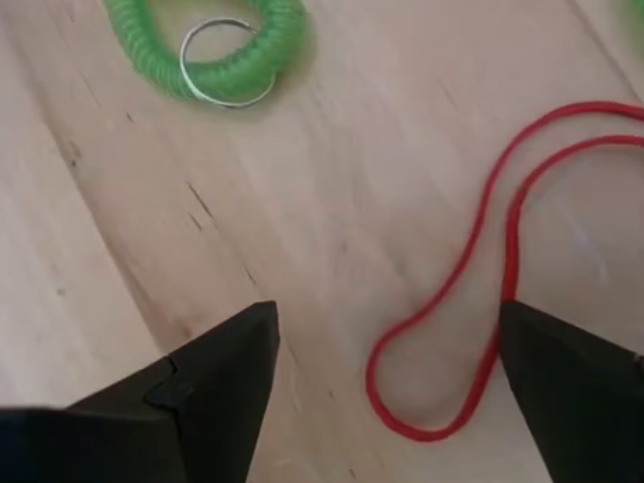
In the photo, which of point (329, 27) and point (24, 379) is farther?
point (24, 379)

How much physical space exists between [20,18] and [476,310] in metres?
0.148

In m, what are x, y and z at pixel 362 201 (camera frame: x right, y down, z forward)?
(0.010, -0.010, 0.109)

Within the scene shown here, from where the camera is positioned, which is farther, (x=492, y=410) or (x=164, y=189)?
(x=164, y=189)

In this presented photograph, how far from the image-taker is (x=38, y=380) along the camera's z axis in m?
0.132

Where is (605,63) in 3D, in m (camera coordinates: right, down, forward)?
(0.063, -0.040, 0.096)

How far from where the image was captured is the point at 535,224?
0.327ft

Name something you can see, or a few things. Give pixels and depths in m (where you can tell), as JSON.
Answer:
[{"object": "red band", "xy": [461, 292]}, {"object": "table", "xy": [319, 200], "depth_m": 0.112}]

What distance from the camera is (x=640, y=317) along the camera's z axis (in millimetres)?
94

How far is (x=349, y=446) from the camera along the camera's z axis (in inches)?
4.33

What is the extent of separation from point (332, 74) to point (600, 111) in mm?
63

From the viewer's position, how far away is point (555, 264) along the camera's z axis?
9.8cm

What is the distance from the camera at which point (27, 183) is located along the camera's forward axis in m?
0.133

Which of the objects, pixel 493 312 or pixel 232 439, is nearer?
pixel 232 439

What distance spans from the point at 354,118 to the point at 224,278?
5.2 cm

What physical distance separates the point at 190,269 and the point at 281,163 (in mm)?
37

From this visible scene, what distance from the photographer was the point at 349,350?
0.361 feet

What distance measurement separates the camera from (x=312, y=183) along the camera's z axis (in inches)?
4.42
